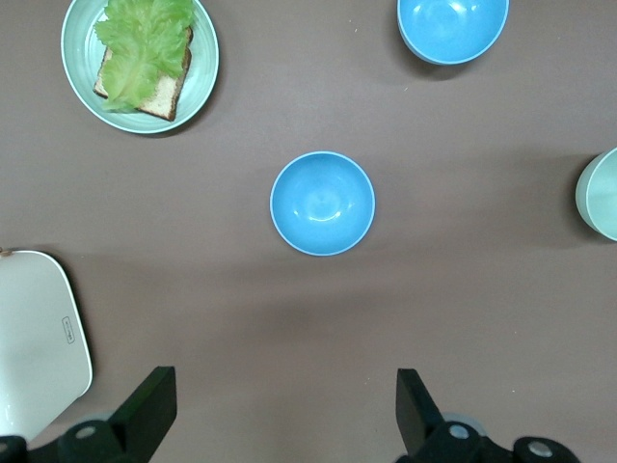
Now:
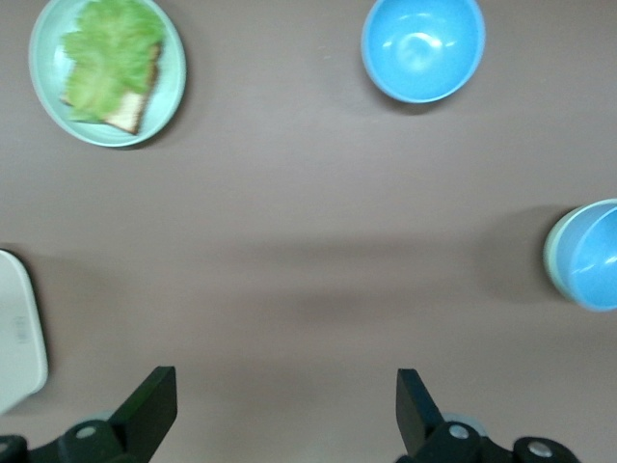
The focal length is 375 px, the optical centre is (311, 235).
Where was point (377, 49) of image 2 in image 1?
[408, 14]
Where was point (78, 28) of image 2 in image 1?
[108, 17]
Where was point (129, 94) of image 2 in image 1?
[164, 79]
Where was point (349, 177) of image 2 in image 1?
[386, 144]
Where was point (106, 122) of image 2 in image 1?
[141, 109]
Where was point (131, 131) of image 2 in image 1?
[166, 117]
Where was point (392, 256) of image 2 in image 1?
[433, 218]
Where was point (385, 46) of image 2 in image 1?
[415, 11]
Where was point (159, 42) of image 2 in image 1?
[190, 26]
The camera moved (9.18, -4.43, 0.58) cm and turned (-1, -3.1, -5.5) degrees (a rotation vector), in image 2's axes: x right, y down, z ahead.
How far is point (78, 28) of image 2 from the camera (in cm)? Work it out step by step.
In image 1: (108, 17)
Lens distortion: small
Corrected for the turn = (108, 17) rotated by (1, 3.1, 5.5) degrees = (153, -3)
Shift in x = 153 - 78 = 75 px
Pixels from centre = 153 - 311 = -158 px
Depth = (focal length * move right - pixels from centre * move ahead) / shift = (375 * 9.18 - (-158) * 0.58) / 75 = (3442.5 - (-91.64)) / 75 = 3534.14 / 75 = 47.1 cm
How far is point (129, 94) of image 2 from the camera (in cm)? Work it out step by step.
In image 1: (164, 79)
Lens distortion: small
Corrected for the turn = (164, 79) rotated by (1, 3.1, 5.5) degrees = (202, 62)
Shift in x = 202 - 129 = 73 px
Pixels from centre = 202 - 311 = -109 px
Depth = (focal length * move right - pixels from centre * move ahead) / shift = (375 * 9.18 - (-109) * 0.58) / 73 = (3442.5 - (-63.22)) / 73 = 3505.72 / 73 = 48.0 cm
